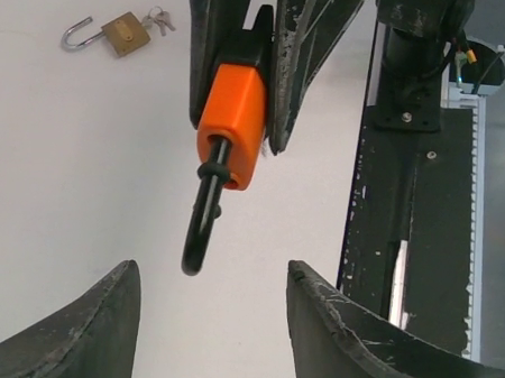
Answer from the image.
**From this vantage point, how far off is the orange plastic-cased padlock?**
About 15.5 cm

